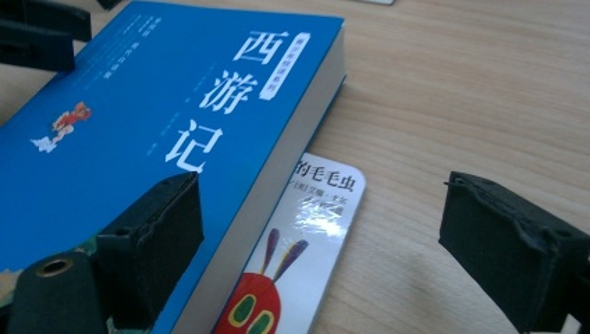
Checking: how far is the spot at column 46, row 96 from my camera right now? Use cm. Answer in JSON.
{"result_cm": 18.4}
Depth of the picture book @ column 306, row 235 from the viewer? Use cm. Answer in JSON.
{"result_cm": 14.1}
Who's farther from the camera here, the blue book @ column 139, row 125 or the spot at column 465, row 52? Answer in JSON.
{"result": "spot at column 465, row 52"}
